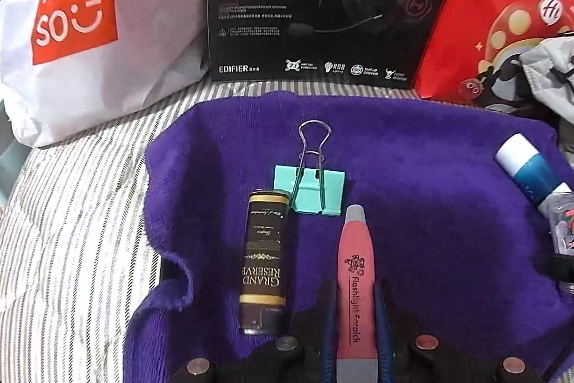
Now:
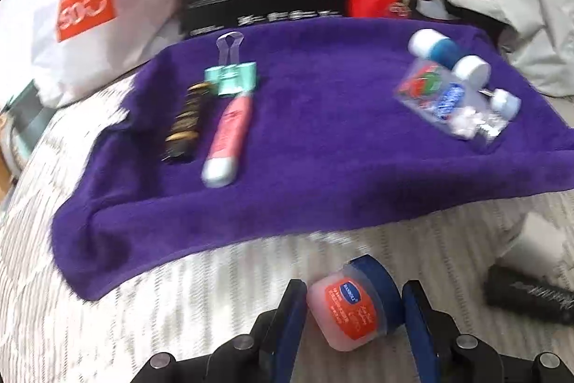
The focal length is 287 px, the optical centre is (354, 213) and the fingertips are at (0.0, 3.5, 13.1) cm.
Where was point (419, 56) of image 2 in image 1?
[508, 172]
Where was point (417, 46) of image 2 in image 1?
[509, 159]
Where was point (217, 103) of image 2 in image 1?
[296, 225]
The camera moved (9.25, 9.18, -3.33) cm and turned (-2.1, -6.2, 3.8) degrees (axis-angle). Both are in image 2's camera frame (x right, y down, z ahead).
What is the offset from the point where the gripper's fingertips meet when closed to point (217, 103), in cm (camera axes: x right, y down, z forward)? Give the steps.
In image 1: (296, 225)
Lens distortion: too large to triangulate
Estimated depth ≈ 19.9 cm
Right of the camera ≈ -11.0 cm
Down from the camera ≈ -8.8 cm
Offset = (right, down, depth) − fingertips = (-11.0, -8.8, 19.9) − (0.0, 3.5, 13.1) = (-11.0, -12.3, 6.8) cm
Would closing now pinch that exact spot? no
